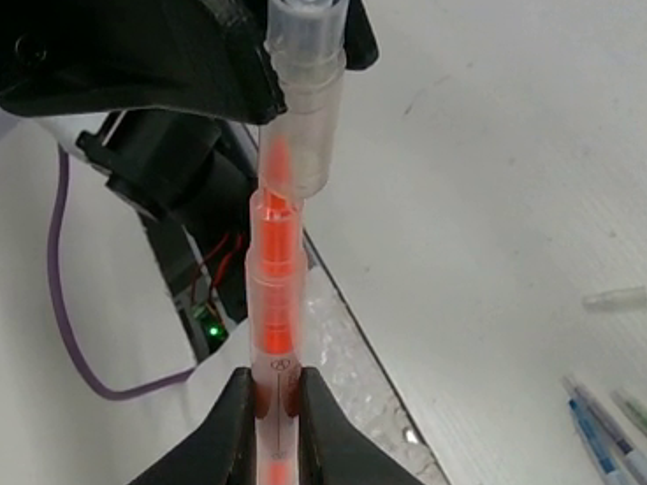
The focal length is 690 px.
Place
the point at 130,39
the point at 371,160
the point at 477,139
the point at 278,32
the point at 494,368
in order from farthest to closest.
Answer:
the point at 371,160 > the point at 477,139 > the point at 494,368 > the point at 130,39 > the point at 278,32

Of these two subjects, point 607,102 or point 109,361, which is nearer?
point 607,102

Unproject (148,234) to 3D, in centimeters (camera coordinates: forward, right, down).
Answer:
(61.0, -15.6, -0.7)

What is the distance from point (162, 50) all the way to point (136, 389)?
19.56 inches

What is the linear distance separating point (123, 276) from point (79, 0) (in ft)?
1.728

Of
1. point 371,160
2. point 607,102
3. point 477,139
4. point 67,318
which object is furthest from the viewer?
point 67,318

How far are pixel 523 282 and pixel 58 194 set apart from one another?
1.535 feet

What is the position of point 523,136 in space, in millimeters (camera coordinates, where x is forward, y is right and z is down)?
(482, 135, -72)

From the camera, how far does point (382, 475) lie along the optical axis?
88 millimetres

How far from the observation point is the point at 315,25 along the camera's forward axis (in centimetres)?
7.2

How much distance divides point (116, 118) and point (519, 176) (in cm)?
26.7

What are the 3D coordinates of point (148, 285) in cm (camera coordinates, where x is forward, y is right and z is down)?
(58.5, -15.0, 3.7)

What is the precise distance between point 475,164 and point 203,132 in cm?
18.8

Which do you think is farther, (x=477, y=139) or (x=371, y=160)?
(x=371, y=160)

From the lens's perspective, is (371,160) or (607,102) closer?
(607,102)

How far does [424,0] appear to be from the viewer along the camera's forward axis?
574 millimetres

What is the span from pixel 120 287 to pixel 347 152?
0.231 meters

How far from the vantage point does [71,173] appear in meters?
0.692

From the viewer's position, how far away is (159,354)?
1.804 ft

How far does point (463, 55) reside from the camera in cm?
53.4

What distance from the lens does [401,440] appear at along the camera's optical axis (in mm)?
424

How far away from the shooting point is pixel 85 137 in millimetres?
444

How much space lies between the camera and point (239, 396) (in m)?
0.123
